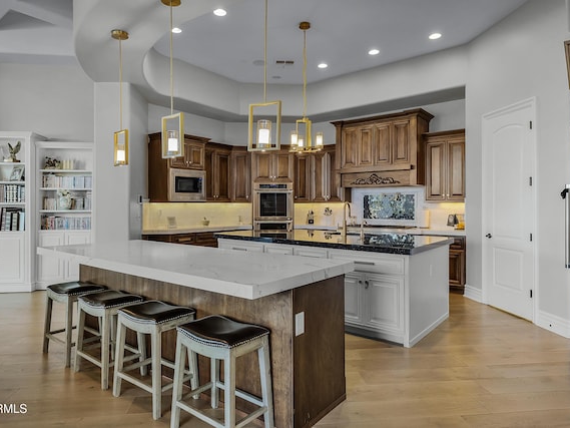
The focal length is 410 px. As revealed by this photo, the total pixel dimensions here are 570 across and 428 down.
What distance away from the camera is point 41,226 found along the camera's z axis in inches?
242

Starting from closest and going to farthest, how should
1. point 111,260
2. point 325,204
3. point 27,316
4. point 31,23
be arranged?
point 111,260, point 27,316, point 31,23, point 325,204

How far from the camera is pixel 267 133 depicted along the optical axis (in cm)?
297

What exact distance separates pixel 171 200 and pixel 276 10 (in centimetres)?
323

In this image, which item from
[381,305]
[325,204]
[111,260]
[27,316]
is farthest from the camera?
[325,204]

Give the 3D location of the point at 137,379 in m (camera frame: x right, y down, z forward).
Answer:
(-1.04, 1.17, 2.87)

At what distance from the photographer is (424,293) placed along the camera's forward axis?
3.95 meters

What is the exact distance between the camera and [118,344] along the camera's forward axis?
2.73 meters

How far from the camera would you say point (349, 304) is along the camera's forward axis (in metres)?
4.02

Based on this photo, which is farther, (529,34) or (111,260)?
(529,34)

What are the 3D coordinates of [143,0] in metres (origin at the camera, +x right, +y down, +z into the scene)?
(-1.21, -1.82, 3.46)

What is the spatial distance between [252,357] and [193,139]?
5015mm

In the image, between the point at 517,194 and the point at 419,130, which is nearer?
the point at 517,194

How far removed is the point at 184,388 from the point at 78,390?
2.43ft

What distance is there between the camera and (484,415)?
2558 millimetres

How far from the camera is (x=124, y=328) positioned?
106 inches

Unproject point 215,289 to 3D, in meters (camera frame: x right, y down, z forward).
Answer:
(-0.36, 0.39, 2.12)

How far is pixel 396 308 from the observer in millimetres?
3721

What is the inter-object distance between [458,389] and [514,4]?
14.0ft

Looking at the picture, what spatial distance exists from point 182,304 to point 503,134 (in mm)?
4359

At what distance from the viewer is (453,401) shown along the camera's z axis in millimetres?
2735

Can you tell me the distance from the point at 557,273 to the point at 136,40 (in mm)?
5040

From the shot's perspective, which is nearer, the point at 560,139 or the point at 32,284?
the point at 560,139
